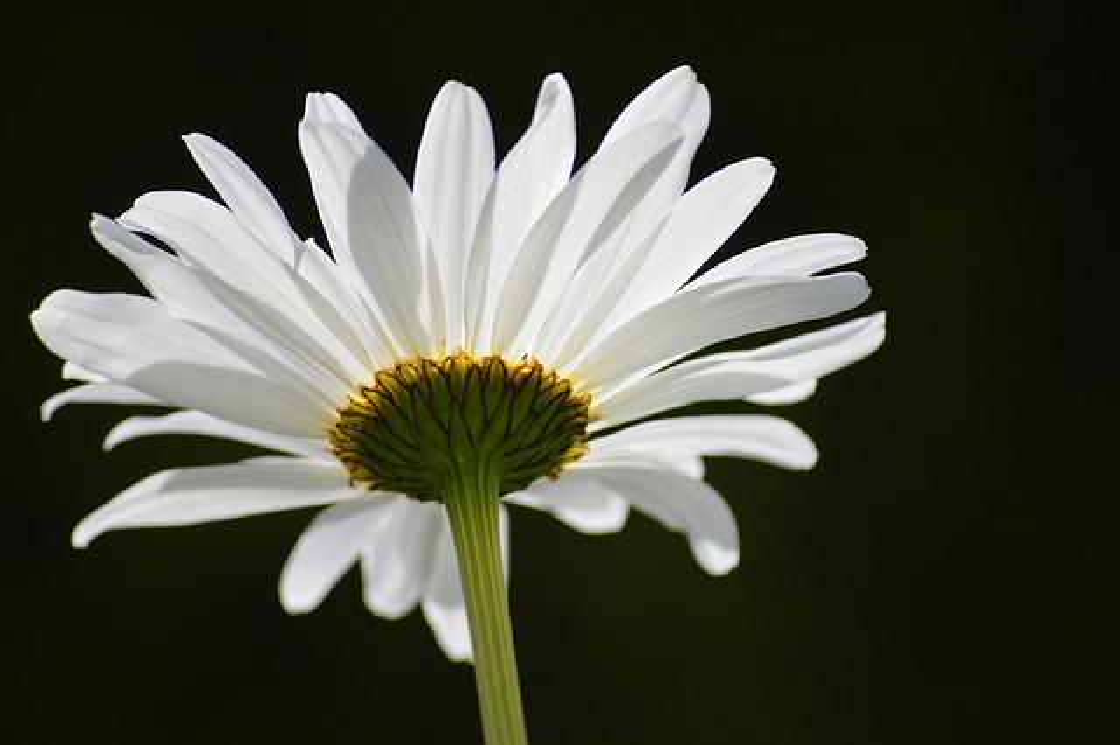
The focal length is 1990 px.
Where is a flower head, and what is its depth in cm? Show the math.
Pixel: (459, 341)
Endpoints: (67, 376), (865, 292)
Size in pixels = √((865 - 67)² + (376 - 292)²) = 802 px
True size ≈ 5.7 cm
Depth = focal length · true size / size in pixels = 1990 · 5.7 / 802 = 14.1 cm
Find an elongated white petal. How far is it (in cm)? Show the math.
Pixel: (172, 361)
Endpoints: (39, 308), (326, 427)
Size in pixels = √((326 - 39)² + (427 - 308)²) = 311 px
True size ≈ 2.1 cm
Depth = focal length · true size / size in pixels = 1990 · 2.1 / 311 = 13.4 cm
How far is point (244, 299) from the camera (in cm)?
13.5
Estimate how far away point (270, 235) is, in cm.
13.8
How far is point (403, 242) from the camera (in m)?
0.14
